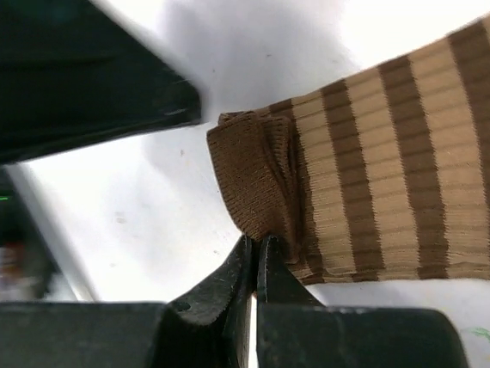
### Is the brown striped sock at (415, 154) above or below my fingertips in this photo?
above

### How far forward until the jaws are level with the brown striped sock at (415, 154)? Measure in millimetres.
9

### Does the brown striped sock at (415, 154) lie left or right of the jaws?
right

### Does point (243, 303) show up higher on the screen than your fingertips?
no

